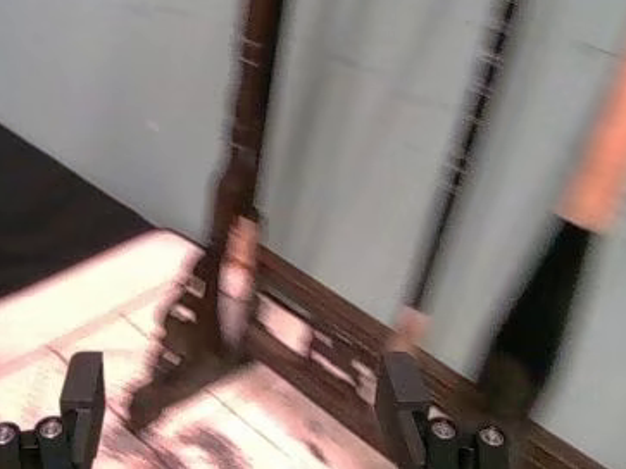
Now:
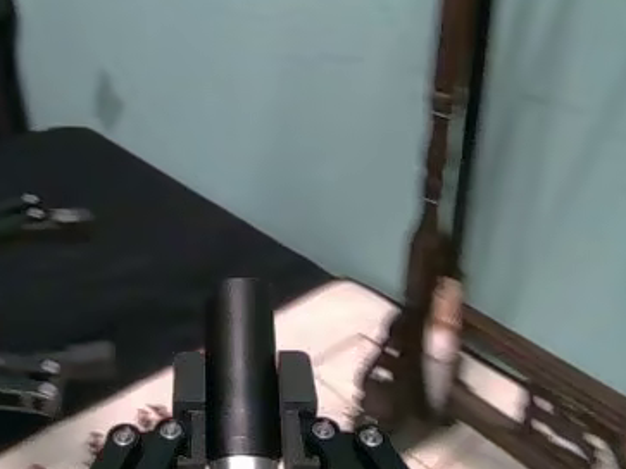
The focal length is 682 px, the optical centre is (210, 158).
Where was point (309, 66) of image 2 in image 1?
[142, 17]
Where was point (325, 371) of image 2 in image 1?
[137, 314]
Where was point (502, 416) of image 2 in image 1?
[289, 351]
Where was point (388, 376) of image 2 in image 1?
[191, 316]
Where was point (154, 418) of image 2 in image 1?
out of view
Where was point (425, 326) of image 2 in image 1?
[221, 265]
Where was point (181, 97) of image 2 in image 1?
[16, 41]
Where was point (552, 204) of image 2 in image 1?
[352, 160]
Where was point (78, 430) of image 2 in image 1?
out of view
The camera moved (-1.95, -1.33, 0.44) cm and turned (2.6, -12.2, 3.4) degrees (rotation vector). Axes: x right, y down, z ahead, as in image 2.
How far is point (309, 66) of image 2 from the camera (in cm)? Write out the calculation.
Match in image 1: (142, 17)
Lens distortion: small
Without the rotation = (142, 17) rotated by (-2.6, 12.2, -3.4) degrees = (280, 49)
Disparity in x = 280 - 309 = -29 px
Pixels from centre = 280 - 210 = 70 px
Depth = (focal length · move right - pixels from centre · move ahead) / disparity = (682 · (-1.95) - 70 · 0.44) / (-29) = (-1329.9 - 30.8) / (-29) = -1360.7 / (-29) = 46.9 cm
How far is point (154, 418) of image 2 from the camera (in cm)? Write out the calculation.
Match in image 1: out of view, so can't triangulate
Estimated depth ≈ 39.2 cm
